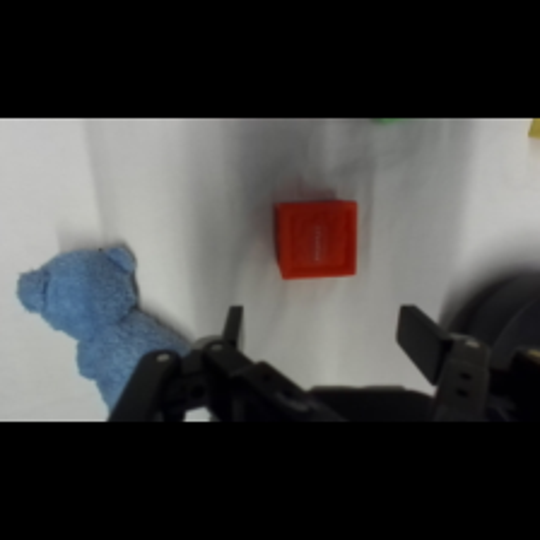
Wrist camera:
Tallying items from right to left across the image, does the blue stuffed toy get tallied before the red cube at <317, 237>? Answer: no
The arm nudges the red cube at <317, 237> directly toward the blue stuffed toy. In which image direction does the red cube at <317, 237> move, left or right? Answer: left
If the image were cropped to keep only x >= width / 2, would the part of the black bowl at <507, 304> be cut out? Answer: no
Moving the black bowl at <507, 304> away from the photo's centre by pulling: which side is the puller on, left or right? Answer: right
